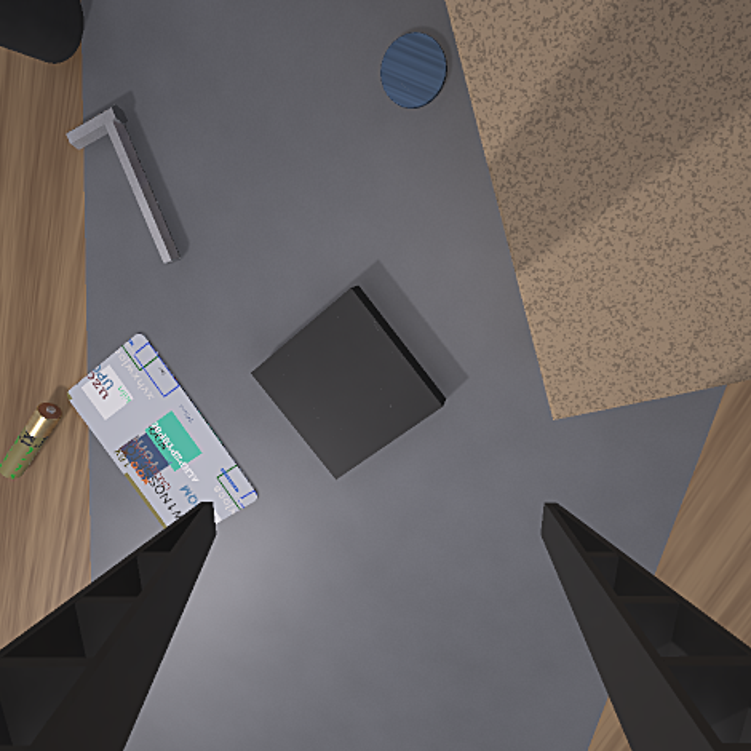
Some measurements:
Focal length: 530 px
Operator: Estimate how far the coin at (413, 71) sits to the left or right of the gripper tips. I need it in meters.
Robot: Measured left/right from the fingertips, the coin at (413, 71) sits 0.011 meters right.
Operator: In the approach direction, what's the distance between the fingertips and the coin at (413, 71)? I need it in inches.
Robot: The approach depth from the fingertips to the coin at (413, 71) is about 2.9 inches.
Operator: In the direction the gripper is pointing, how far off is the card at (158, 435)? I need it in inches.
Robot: Measured along the approach axis, the fingertips are short of the card at (158, 435) by 3.8 inches.
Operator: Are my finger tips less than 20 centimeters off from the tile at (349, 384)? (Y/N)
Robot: Y
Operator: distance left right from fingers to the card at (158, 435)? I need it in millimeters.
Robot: I need to move sideways to line up with the card at (158, 435), and the move is 97 millimeters left.
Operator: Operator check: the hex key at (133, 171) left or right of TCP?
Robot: Aligning the TCP with the hex key at (133, 171) requires a shift to the left.
